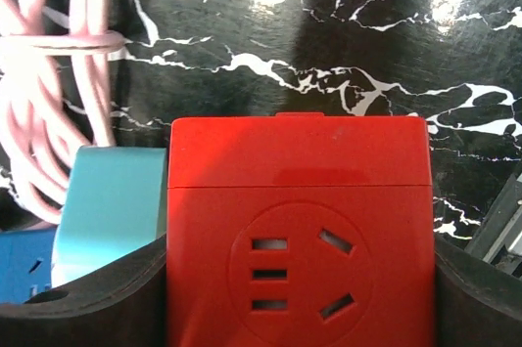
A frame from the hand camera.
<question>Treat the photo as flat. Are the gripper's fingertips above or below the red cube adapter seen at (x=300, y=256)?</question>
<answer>In the photo, the gripper's fingertips are above the red cube adapter seen at (x=300, y=256).</answer>
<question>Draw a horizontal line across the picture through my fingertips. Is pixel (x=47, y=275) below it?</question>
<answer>Yes.</answer>
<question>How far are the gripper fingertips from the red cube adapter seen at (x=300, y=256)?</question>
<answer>The gap is 5.6 centimeters.</answer>
